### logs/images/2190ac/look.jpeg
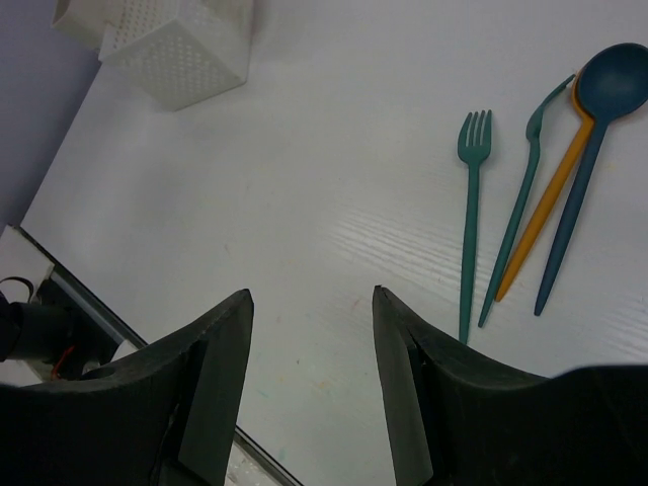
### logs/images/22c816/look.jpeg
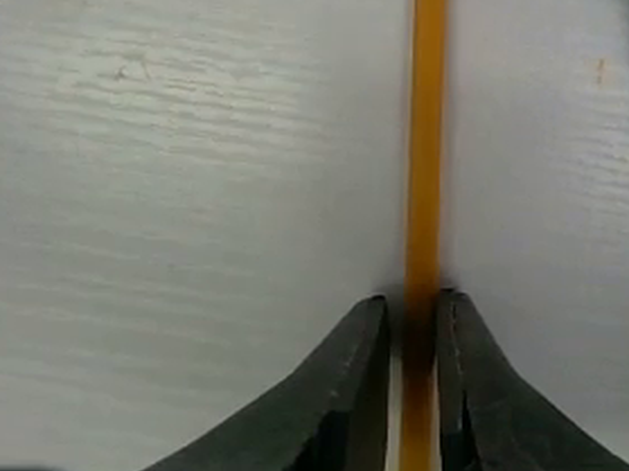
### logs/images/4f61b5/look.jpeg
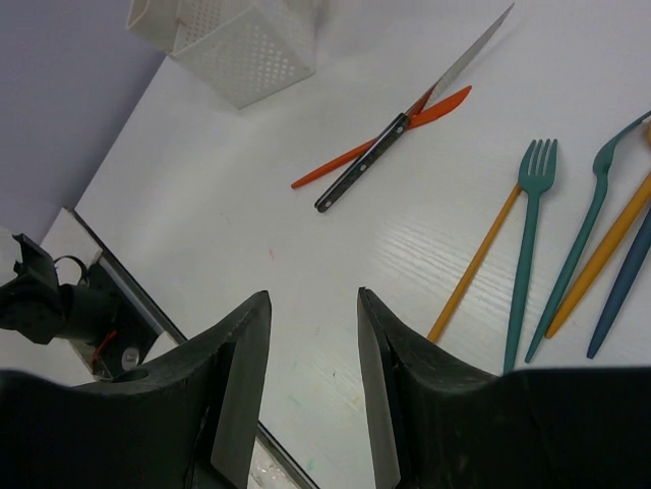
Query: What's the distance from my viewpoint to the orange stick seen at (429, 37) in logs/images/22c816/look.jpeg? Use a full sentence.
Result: The depth of the orange stick seen at (429, 37) in logs/images/22c816/look.jpeg is 12.8 cm.
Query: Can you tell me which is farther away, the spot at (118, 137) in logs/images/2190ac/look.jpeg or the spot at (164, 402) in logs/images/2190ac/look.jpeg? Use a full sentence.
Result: Given the spot at (118, 137) in logs/images/2190ac/look.jpeg and the spot at (164, 402) in logs/images/2190ac/look.jpeg, the farther one from the lens is the spot at (118, 137) in logs/images/2190ac/look.jpeg.
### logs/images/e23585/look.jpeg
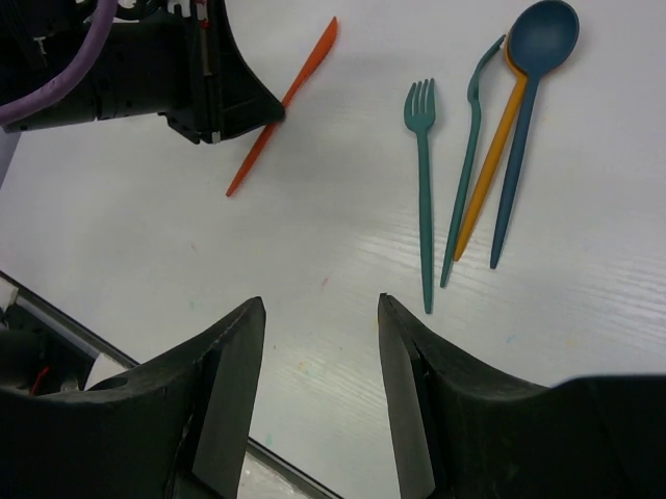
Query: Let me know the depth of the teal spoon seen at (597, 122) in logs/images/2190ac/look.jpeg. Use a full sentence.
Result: The teal spoon seen at (597, 122) in logs/images/2190ac/look.jpeg has a depth from the camera of 25.1 cm.
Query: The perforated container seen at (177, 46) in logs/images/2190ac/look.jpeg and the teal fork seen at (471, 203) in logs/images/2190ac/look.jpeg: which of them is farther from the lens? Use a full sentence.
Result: For the perforated container seen at (177, 46) in logs/images/2190ac/look.jpeg versus the teal fork seen at (471, 203) in logs/images/2190ac/look.jpeg, the deeper object is the perforated container.
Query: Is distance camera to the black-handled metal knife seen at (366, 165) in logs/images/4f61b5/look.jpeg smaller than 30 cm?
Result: no
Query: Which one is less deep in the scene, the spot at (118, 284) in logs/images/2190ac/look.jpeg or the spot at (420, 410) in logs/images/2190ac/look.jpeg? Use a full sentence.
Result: Looking at the spot at (118, 284) in logs/images/2190ac/look.jpeg and the spot at (420, 410) in logs/images/2190ac/look.jpeg, the camera sits closer to the spot at (420, 410) in logs/images/2190ac/look.jpeg.
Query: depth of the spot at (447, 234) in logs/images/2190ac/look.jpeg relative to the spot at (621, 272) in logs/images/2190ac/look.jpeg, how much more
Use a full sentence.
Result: Along the optical axis, the spot at (447, 234) in logs/images/2190ac/look.jpeg lies beyond the spot at (621, 272) in logs/images/2190ac/look.jpeg by 5.7 cm.
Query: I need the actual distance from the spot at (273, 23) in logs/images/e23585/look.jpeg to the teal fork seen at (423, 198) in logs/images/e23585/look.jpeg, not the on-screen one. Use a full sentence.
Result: Between the spot at (273, 23) in logs/images/e23585/look.jpeg and the teal fork seen at (423, 198) in logs/images/e23585/look.jpeg, the distance is 25.4 cm.
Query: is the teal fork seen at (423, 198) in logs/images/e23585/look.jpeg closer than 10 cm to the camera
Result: no
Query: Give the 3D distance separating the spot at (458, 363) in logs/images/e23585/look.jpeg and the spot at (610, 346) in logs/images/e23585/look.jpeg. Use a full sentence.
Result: From the spot at (458, 363) in logs/images/e23585/look.jpeg to the spot at (610, 346) in logs/images/e23585/look.jpeg it is 19.6 cm.
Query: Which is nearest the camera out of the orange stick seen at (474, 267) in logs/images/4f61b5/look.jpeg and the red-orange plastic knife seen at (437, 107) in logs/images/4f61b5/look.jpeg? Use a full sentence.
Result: Of the orange stick seen at (474, 267) in logs/images/4f61b5/look.jpeg and the red-orange plastic knife seen at (437, 107) in logs/images/4f61b5/look.jpeg, the camera is closer to the orange stick.
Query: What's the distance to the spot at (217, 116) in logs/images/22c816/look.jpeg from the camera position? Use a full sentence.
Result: From the lens, the spot at (217, 116) in logs/images/22c816/look.jpeg is about 13.9 cm away.
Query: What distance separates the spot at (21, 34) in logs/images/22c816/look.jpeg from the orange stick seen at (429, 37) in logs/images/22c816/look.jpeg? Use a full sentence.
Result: As the crow flies, the spot at (21, 34) in logs/images/22c816/look.jpeg to the orange stick seen at (429, 37) in logs/images/22c816/look.jpeg is 6.0 cm.
